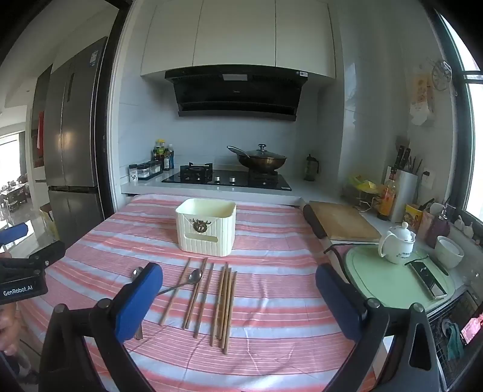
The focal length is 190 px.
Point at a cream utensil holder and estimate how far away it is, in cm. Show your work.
Location: (205, 222)
Edge pixels: (176, 225), (235, 229)
Size in the image = √((235 - 176)² + (229 - 225)²) = 59 px
Real size ≈ 16.5 cm
Distance from the camera = focal length × real size / size in the image = 190 × 16.5 / 59 = 53.1 cm
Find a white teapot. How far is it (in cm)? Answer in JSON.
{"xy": [396, 244], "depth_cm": 34.0}
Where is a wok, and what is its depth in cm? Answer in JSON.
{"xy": [262, 161], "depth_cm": 104.1}
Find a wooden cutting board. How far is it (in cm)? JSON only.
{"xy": [343, 223], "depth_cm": 58.0}
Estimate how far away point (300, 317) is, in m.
0.325
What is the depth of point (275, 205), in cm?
91.3
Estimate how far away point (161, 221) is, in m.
0.690
